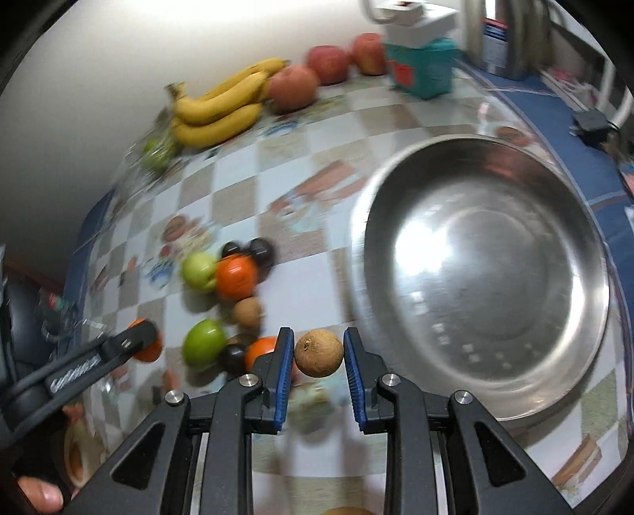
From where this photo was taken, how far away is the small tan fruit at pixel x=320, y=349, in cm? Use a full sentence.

Looking through the camera, the small tan fruit at pixel x=320, y=349 is about 11.1 cm away.

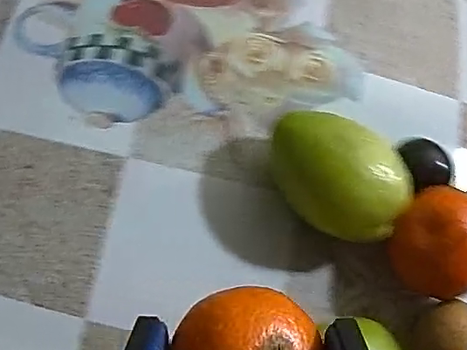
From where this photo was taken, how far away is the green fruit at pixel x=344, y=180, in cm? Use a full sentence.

Looking through the camera, the green fruit at pixel x=344, y=180 is about 17.0 cm away.

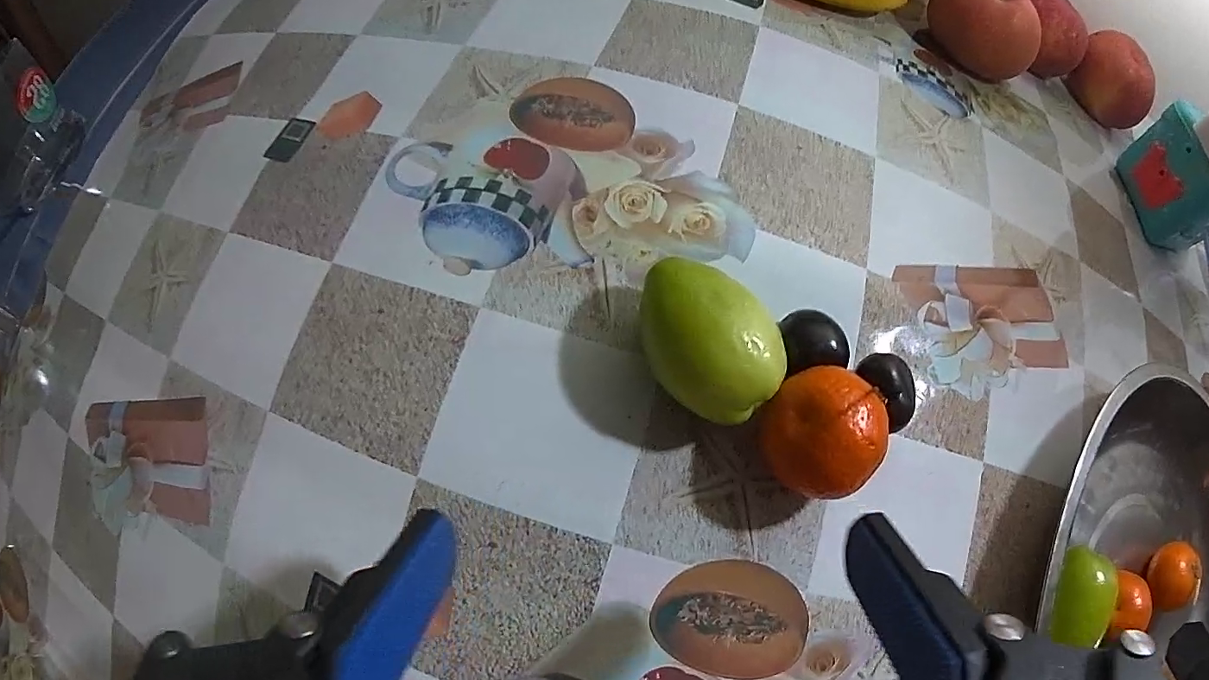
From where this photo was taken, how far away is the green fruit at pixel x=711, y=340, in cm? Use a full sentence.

Looking through the camera, the green fruit at pixel x=711, y=340 is about 14.4 cm away.

